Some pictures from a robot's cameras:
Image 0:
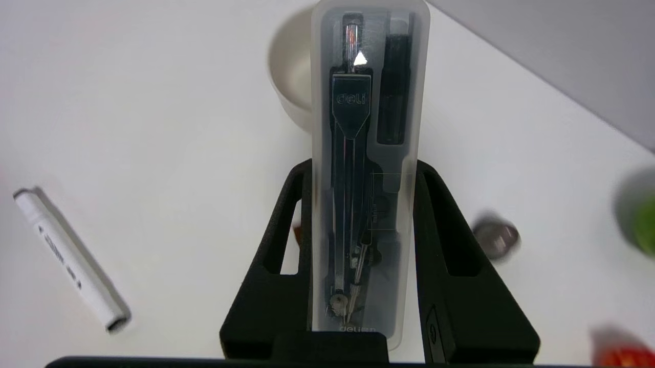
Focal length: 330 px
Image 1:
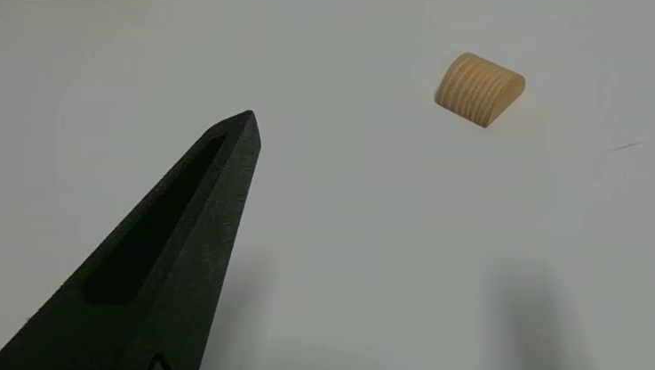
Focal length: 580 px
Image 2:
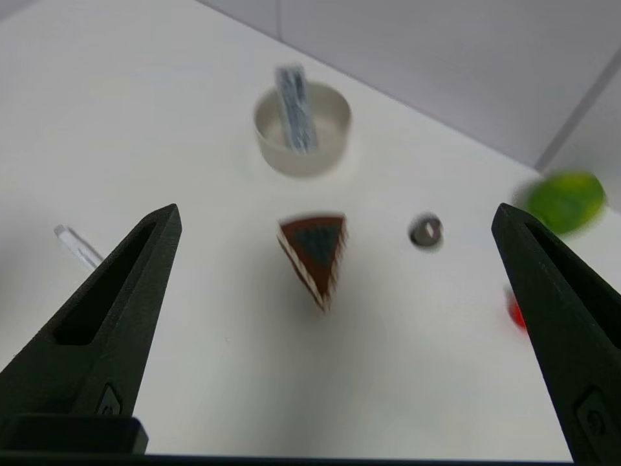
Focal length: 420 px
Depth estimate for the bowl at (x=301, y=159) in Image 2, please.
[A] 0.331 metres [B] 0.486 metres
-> [B] 0.486 metres
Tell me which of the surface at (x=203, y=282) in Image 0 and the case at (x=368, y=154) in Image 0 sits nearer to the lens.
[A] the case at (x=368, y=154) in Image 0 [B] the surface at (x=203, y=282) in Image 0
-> [A] the case at (x=368, y=154) in Image 0
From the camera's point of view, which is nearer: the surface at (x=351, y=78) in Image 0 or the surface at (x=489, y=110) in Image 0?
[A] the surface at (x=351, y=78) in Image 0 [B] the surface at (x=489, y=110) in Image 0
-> [A] the surface at (x=351, y=78) in Image 0
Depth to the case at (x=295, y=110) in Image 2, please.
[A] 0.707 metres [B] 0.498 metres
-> [B] 0.498 metres
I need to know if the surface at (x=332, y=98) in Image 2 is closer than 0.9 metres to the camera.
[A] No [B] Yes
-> [B] Yes
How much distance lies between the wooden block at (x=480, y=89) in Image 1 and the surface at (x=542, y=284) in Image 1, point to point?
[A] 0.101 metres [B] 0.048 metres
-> [A] 0.101 metres
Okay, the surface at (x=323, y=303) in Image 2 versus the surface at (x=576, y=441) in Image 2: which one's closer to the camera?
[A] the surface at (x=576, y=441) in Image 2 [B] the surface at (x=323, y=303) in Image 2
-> [A] the surface at (x=576, y=441) in Image 2
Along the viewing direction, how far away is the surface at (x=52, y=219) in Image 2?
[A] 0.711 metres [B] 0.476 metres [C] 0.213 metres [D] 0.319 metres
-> [B] 0.476 metres
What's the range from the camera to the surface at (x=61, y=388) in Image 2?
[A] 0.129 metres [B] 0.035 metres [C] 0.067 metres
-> [C] 0.067 metres
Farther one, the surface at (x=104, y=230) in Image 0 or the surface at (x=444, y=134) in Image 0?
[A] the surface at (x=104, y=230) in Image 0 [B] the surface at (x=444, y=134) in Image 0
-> [B] the surface at (x=444, y=134) in Image 0
